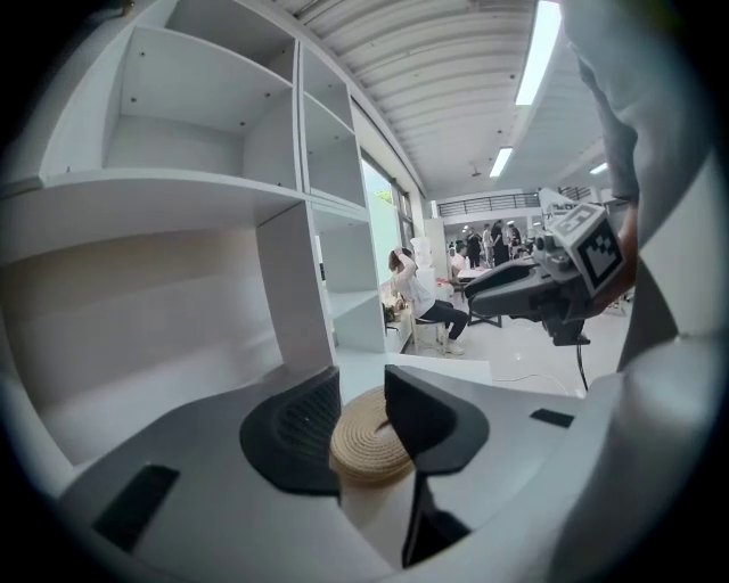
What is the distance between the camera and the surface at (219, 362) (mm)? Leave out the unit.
403

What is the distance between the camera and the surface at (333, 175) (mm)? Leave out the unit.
564

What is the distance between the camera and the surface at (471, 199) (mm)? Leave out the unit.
3735

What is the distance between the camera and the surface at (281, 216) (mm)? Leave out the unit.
354

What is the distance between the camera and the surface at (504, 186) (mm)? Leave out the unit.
3193

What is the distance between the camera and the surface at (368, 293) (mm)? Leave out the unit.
555

